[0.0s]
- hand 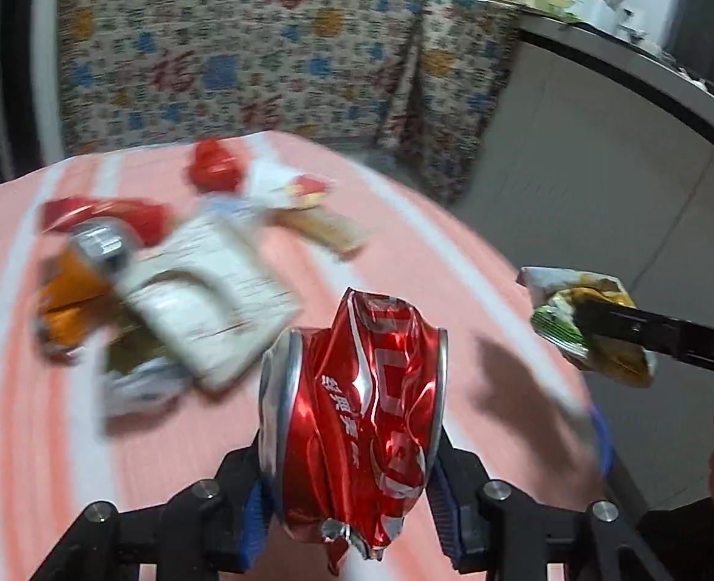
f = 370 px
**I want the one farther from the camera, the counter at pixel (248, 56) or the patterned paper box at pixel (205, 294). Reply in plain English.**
The counter, by depth.

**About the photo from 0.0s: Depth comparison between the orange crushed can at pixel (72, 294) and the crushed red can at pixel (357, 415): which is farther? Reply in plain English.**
The orange crushed can sits farther back.

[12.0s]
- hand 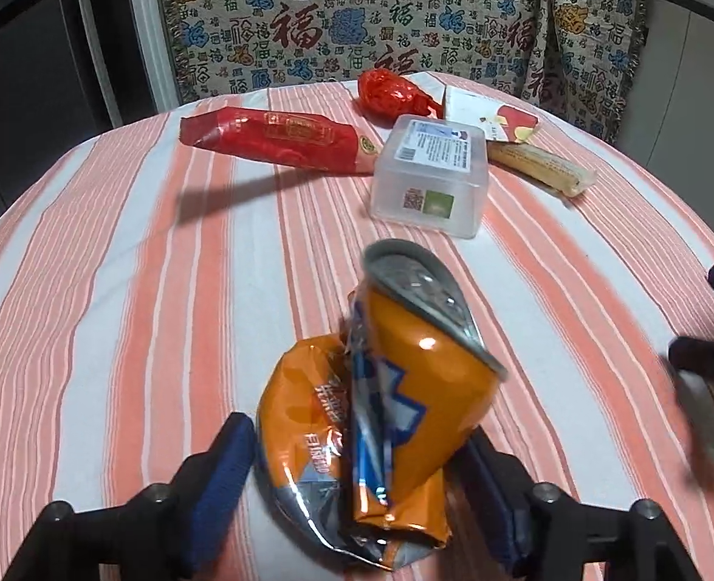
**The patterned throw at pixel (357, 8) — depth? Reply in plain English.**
I'd say 26 inches.

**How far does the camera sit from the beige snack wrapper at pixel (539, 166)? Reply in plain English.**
That's 9 inches.

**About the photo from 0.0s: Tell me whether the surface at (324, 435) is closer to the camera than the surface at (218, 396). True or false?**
true

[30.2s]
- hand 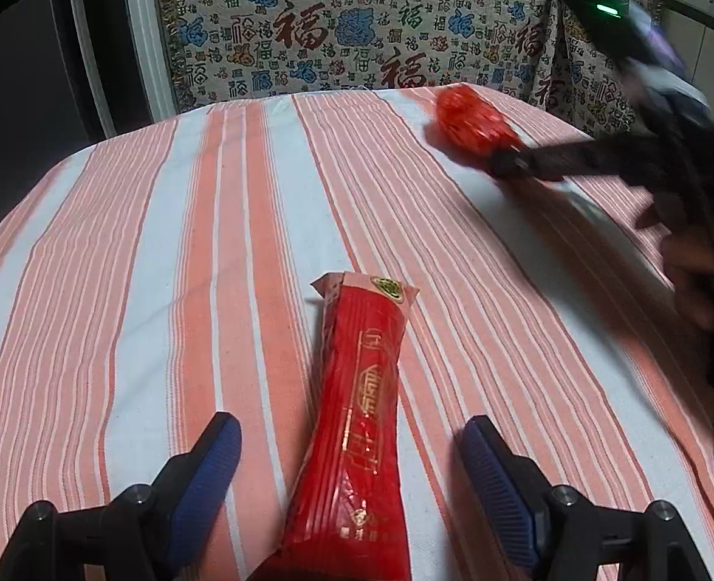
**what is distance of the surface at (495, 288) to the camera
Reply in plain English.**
Approximately 6 inches.

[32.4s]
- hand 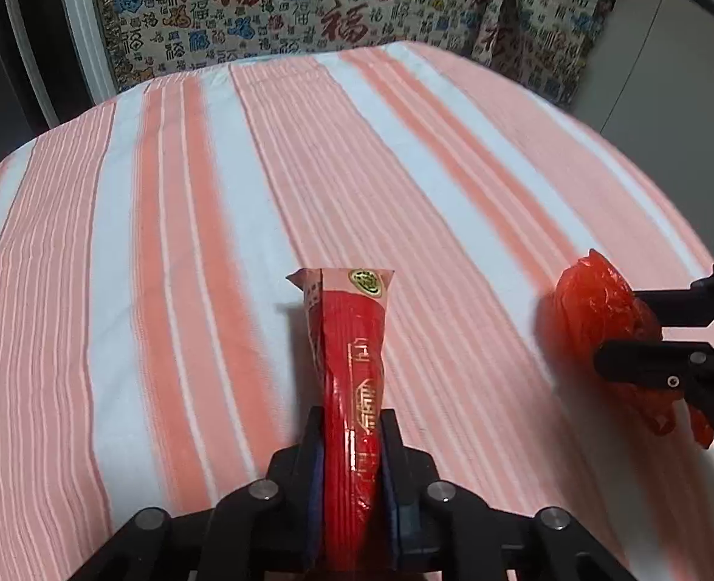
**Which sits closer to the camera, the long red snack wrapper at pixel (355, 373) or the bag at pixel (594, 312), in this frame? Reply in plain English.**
The long red snack wrapper, it seems.

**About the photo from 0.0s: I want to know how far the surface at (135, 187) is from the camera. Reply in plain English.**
I'd say 12 inches.

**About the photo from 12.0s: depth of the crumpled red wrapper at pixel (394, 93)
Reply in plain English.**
Looks like 11 inches.

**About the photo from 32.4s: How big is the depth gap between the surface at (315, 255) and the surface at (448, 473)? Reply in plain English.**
2 inches farther.

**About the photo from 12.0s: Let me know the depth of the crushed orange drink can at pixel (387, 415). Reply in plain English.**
It's roughly 3 inches from the lens.

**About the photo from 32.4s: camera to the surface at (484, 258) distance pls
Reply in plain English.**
It's 7 inches away.

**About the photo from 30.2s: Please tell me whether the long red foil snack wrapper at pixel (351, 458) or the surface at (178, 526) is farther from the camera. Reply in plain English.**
The long red foil snack wrapper at pixel (351, 458) lies farther out.

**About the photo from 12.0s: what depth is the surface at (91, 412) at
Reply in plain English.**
The camera is 5 inches from the surface at (91, 412).

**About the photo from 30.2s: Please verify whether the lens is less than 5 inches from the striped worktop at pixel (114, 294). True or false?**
false

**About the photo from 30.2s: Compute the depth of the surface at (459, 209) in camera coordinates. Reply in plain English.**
Depth: 8 inches.

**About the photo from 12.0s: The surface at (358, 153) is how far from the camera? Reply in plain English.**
Roughly 8 inches.

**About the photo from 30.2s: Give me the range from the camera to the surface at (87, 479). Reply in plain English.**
About 4 inches.

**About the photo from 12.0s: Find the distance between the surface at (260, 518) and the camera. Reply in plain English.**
The camera is 4 inches from the surface at (260, 518).

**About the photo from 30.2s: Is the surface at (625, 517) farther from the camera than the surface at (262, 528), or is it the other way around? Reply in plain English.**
The farther one is the surface at (262, 528).

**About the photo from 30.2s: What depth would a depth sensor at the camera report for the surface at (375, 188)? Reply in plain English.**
Approximately 8 inches.

